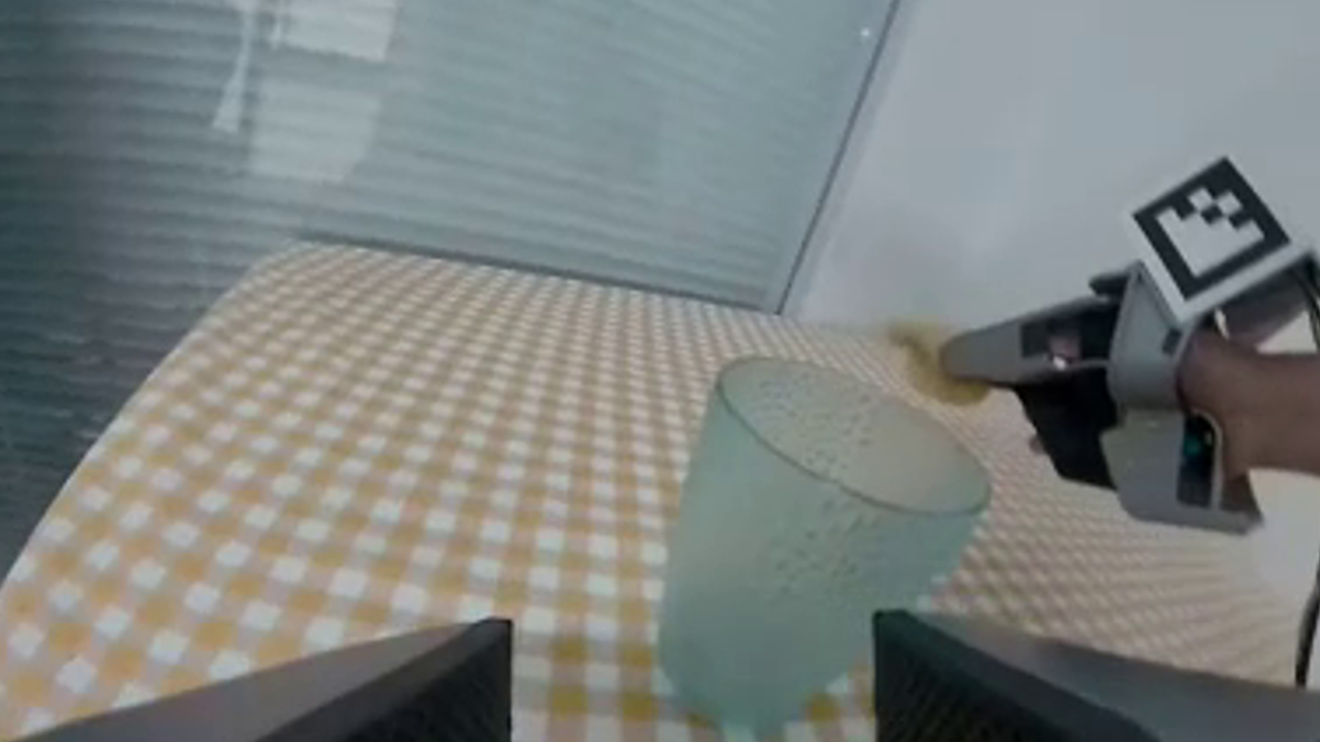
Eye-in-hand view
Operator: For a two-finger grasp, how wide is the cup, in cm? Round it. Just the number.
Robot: 6
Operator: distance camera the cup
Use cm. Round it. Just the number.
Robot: 11
